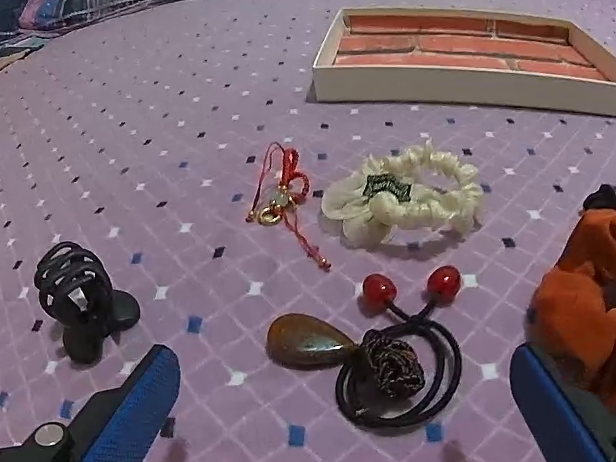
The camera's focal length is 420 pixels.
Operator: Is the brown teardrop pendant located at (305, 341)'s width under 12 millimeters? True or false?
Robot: false
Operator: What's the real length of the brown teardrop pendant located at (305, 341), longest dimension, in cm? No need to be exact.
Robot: 4 centimeters
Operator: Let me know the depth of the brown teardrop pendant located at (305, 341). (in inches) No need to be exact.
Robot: 7 inches
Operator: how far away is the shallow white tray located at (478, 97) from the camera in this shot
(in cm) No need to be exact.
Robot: 35 centimeters
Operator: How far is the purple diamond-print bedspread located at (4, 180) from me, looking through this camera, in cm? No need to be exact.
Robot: 32 centimeters
